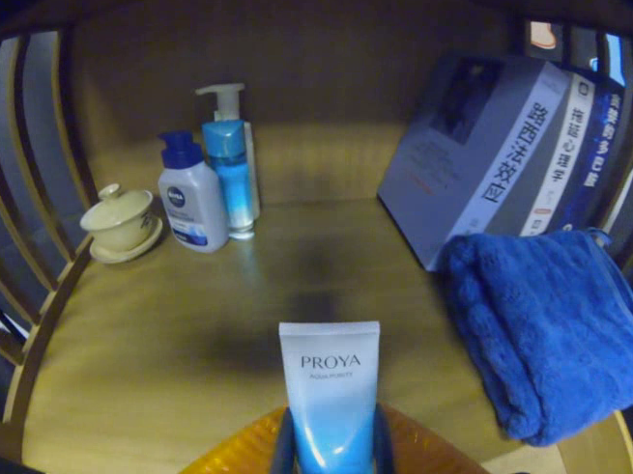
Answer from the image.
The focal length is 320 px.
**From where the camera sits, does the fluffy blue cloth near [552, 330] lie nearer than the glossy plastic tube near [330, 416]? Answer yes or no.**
No

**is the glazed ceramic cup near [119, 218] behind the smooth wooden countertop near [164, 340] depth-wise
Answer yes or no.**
Yes

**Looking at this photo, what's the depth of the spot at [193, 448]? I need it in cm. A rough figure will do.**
Approx. 14 cm

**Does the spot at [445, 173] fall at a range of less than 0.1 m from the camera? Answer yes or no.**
No

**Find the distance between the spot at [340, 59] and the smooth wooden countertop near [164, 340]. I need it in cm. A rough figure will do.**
Approx. 35 cm

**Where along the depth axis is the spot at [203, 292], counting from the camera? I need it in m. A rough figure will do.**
Approx. 0.26 m

